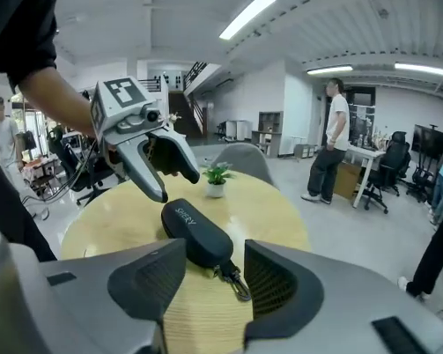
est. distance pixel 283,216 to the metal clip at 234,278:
19 cm
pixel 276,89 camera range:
336 cm
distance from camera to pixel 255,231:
26 cm
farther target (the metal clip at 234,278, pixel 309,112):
pixel 309,112
